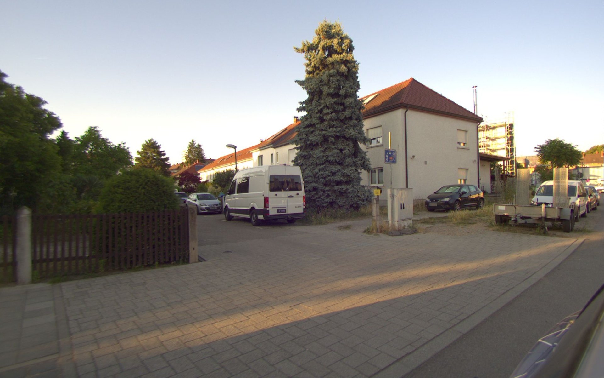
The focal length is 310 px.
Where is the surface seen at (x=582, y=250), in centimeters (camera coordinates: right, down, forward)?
(664, 147, 729)

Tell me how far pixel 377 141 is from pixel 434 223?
9.33m

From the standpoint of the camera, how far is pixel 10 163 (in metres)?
8.00

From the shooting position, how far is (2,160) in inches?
318

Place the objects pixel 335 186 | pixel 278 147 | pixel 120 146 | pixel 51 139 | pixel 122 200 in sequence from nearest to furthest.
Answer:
pixel 122 200
pixel 51 139
pixel 335 186
pixel 120 146
pixel 278 147

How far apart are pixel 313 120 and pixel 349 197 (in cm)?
438

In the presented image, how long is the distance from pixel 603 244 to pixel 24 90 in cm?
1532

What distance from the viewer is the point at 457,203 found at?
16.2 metres

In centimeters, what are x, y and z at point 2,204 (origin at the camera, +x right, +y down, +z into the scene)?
(-1100, 68, 1165)

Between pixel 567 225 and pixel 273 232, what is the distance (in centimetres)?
1001

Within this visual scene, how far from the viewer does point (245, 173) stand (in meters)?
14.7

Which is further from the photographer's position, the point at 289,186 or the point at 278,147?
the point at 278,147

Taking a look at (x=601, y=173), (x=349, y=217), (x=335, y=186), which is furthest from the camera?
(x=601, y=173)

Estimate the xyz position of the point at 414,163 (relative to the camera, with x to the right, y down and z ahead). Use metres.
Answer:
(7.12, -1.27, 19.01)

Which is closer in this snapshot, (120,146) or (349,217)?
(349,217)

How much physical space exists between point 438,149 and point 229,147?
541 inches

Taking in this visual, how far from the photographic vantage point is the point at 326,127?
635 inches

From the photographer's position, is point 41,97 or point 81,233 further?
point 41,97

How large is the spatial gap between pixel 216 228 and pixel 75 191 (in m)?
4.95

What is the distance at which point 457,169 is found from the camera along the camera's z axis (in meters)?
21.4

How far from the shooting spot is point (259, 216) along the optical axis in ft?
42.9

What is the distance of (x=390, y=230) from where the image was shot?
10.2 metres

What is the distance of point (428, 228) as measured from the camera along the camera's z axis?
1112cm
